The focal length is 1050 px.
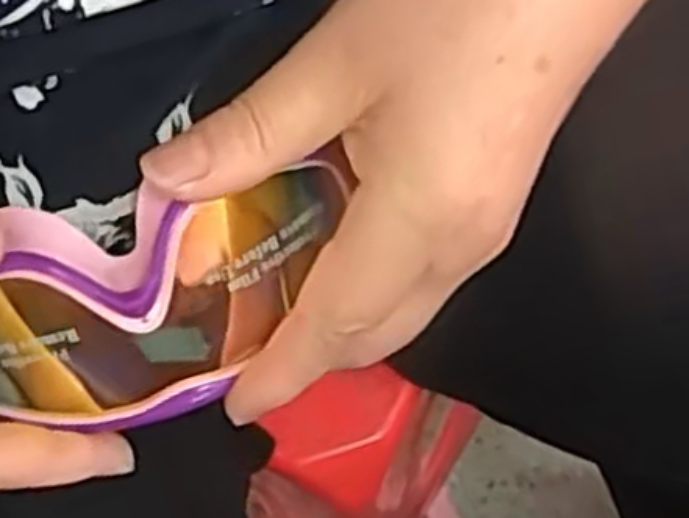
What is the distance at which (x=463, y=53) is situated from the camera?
0.244 m

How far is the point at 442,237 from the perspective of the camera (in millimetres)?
255

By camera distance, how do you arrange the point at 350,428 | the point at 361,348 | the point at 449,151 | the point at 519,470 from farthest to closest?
the point at 519,470
the point at 350,428
the point at 361,348
the point at 449,151

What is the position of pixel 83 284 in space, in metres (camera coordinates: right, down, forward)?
(-0.067, 0.006, 0.269)

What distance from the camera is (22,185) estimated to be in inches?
10.94

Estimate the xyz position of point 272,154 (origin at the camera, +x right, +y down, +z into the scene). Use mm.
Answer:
(-18, -26, 259)

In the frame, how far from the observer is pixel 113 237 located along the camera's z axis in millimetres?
289

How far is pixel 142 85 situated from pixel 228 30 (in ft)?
0.087

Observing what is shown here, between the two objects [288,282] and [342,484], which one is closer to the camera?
[288,282]

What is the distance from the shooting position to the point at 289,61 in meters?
0.257

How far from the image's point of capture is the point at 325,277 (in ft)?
0.861

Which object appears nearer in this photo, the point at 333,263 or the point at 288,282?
the point at 333,263

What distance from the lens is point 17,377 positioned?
29.6 cm

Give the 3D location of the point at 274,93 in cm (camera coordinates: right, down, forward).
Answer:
(-1.7, -4.0, 25.8)

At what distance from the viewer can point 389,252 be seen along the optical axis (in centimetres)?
25.2

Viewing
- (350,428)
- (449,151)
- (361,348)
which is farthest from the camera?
(350,428)

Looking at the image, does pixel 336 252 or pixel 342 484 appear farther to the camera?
pixel 342 484

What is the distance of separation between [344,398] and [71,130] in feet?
0.771

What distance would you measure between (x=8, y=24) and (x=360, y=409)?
0.281 m

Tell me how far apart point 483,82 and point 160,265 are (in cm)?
9.2

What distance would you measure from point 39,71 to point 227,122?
53 mm

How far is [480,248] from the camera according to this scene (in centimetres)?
26.6

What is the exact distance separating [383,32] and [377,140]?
25 millimetres
